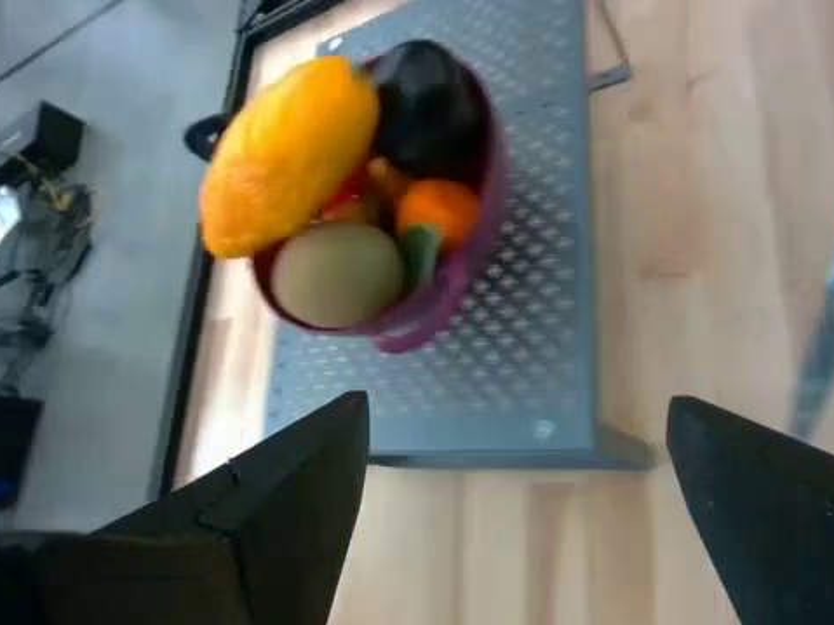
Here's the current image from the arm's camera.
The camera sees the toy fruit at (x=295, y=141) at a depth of two hundred eighteen millimetres.
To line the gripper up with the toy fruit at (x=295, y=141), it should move seventy-eight millimetres to the left and forty-six millimetres up.
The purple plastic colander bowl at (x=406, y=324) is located one hundred forty-three millimetres from the end effector's fingertips.
